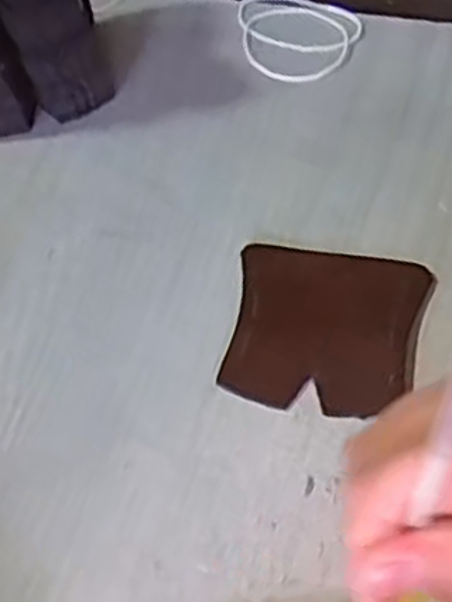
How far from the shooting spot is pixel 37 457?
0.318 m

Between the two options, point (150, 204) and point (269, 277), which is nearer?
point (269, 277)

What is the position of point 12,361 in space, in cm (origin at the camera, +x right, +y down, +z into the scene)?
(-8.5, 2.4, 35.0)

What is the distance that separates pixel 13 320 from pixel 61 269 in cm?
3.2

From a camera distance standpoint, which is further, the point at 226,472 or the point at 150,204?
the point at 150,204

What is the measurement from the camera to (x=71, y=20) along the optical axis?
406 millimetres

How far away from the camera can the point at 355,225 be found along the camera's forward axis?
385 millimetres

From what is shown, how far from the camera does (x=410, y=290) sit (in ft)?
1.178

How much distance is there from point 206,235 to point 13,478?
137mm

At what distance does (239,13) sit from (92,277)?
0.640 feet

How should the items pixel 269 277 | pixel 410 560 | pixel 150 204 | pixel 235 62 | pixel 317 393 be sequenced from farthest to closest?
pixel 235 62 → pixel 150 204 → pixel 269 277 → pixel 317 393 → pixel 410 560

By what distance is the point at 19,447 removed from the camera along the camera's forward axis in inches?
12.66

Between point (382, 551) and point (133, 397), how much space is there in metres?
0.135

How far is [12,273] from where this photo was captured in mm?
382

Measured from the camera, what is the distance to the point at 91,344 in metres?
0.354

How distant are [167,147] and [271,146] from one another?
5.0 cm

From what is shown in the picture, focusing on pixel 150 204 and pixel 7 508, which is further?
pixel 150 204

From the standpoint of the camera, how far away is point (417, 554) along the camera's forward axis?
8.85 inches

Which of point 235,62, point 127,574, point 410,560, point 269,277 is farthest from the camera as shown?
point 235,62

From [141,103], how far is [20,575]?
0.823 ft

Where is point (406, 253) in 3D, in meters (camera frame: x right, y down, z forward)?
(0.074, -0.019, 0.371)

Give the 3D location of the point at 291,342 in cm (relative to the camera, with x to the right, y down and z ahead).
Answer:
(2.5, 1.6, 34.5)

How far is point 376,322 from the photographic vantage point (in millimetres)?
347
